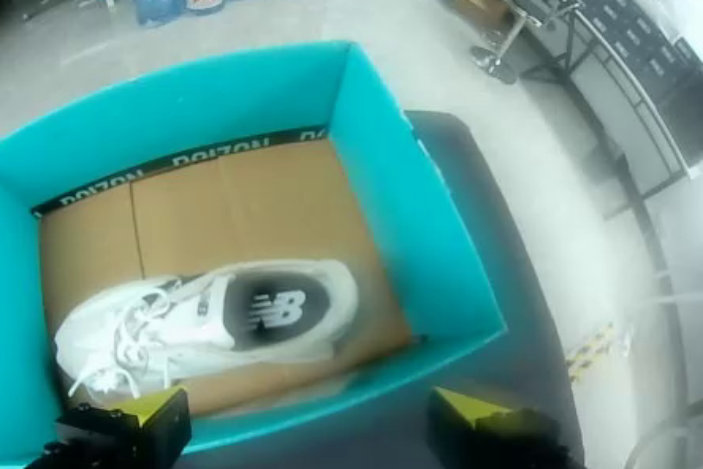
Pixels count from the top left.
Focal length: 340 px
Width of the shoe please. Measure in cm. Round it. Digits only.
7
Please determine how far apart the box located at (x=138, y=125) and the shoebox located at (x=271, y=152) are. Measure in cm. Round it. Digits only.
16
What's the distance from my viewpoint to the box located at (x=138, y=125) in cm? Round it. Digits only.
28
